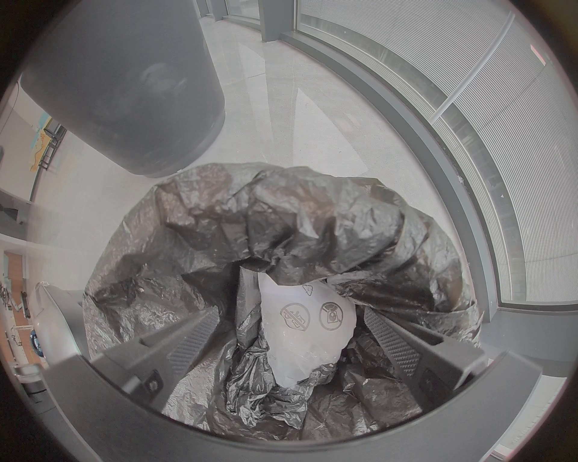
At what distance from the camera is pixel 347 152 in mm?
321

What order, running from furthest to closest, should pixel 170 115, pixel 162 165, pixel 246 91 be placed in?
1. pixel 246 91
2. pixel 162 165
3. pixel 170 115

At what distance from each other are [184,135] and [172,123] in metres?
0.039

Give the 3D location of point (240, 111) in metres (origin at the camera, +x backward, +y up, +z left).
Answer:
(-0.347, 0.324, 0.126)

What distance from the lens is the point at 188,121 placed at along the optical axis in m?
0.224

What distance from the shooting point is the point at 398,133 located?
334 millimetres

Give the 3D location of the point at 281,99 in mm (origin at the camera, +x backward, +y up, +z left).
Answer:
(-355, 371, 16)

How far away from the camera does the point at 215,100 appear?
0.825ft

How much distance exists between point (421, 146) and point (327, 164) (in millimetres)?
271

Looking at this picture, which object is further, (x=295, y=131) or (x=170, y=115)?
(x=295, y=131)

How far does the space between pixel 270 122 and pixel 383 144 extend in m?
0.289

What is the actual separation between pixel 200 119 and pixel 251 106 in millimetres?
175

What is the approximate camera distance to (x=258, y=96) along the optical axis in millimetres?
359

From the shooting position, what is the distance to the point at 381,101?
12.70 inches

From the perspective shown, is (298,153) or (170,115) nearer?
(170,115)

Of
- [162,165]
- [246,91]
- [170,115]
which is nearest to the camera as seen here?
[170,115]

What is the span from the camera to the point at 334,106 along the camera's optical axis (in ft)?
1.147

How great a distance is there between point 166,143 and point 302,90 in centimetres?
39.6

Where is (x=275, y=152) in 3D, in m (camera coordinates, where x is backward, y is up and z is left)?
(-0.321, 0.176, 0.028)

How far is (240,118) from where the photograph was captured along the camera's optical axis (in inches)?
13.42

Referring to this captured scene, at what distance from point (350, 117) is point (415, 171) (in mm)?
219

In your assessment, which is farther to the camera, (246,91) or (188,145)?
(246,91)

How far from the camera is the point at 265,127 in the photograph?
1.097 ft
